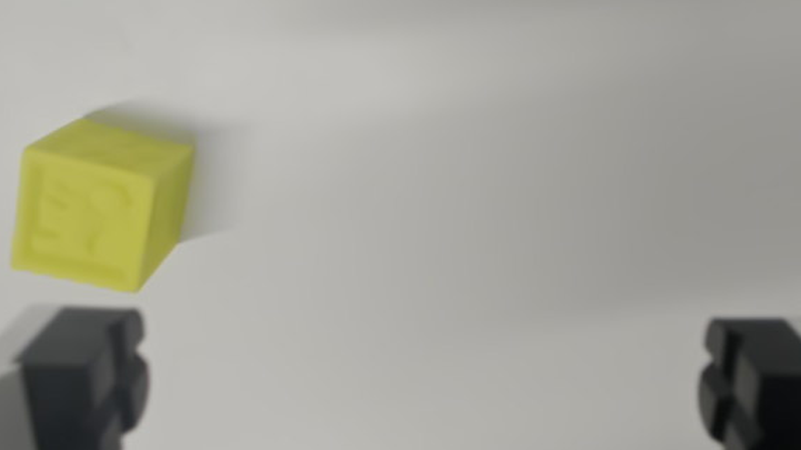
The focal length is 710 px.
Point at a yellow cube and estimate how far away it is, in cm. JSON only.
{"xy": [100, 203], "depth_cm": 29.8}
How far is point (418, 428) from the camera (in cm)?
37.9
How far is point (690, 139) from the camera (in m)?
0.344
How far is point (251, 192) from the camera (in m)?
0.347
